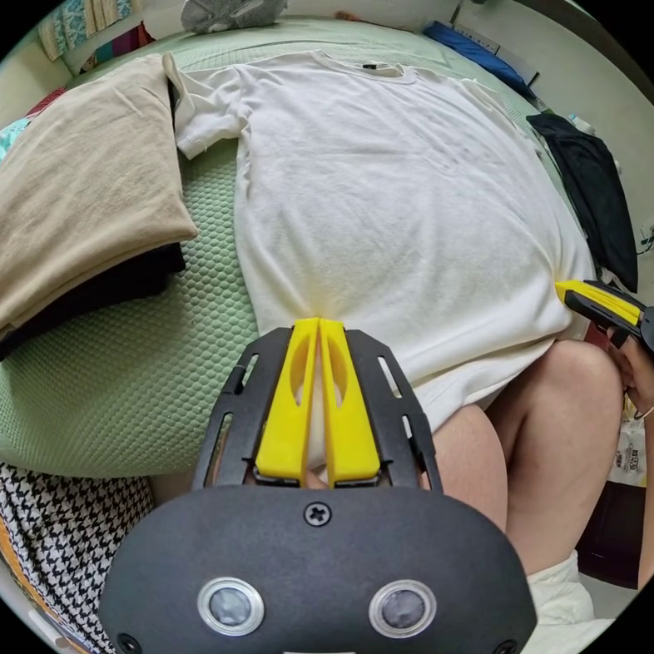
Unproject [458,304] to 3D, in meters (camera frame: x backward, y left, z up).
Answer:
(-0.188, -0.117, 0.020)

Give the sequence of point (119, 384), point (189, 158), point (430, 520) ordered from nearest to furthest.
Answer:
point (430, 520), point (119, 384), point (189, 158)

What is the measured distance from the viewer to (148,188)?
124 millimetres

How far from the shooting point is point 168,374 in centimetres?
16.0

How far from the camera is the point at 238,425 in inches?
2.75

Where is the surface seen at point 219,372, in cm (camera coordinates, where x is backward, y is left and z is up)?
(-16.6, 8.3, -3.4)

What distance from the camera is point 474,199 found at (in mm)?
214

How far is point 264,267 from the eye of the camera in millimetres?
176

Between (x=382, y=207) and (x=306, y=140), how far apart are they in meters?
0.115

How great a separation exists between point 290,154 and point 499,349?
278 millimetres

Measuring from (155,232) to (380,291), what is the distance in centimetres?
17.3

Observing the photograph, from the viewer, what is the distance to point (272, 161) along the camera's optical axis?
0.193 metres

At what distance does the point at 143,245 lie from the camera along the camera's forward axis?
0.123 metres

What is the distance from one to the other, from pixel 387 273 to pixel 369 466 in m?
0.153

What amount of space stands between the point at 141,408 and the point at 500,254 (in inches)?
14.74

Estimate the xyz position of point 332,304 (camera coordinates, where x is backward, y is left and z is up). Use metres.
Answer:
(-0.177, -0.004, 0.017)

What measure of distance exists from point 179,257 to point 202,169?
0.356ft

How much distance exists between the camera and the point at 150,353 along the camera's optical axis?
0.521 ft

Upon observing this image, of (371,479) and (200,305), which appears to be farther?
(200,305)

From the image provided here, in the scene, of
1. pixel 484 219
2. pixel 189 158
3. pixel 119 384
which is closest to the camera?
pixel 119 384

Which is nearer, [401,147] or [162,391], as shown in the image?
[162,391]

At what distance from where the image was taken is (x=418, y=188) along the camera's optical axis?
20.6 centimetres

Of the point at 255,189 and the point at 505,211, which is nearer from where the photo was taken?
the point at 255,189
